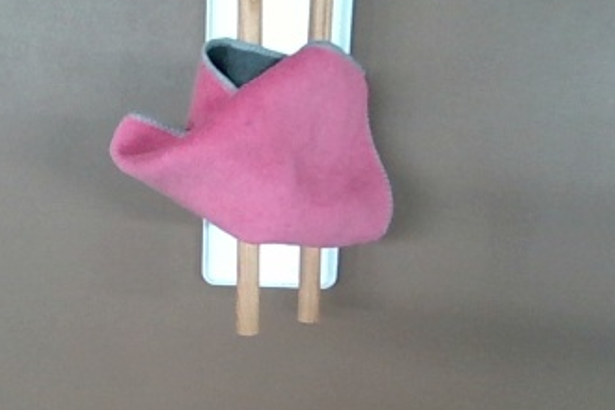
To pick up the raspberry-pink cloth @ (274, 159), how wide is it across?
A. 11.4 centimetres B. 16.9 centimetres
A.
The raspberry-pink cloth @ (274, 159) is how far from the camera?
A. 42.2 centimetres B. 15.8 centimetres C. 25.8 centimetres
A.
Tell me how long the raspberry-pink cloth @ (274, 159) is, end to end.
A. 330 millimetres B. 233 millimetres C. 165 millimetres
C.
